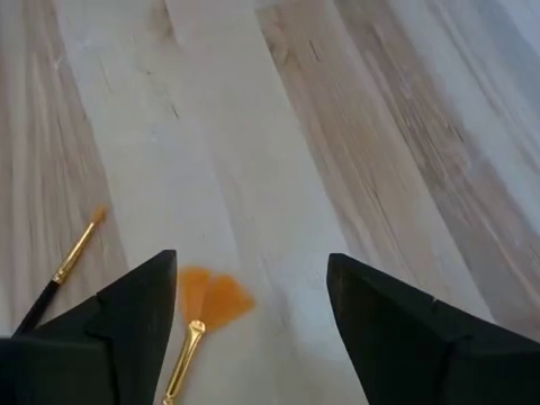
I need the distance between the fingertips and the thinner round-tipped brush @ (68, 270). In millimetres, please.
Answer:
79 millimeters
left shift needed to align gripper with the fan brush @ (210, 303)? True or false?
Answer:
true
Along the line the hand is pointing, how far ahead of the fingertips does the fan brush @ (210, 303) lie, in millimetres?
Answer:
22 millimeters
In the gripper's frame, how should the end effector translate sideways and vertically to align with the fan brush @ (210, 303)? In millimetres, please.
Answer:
14 millimeters to the left; 29 millimeters down
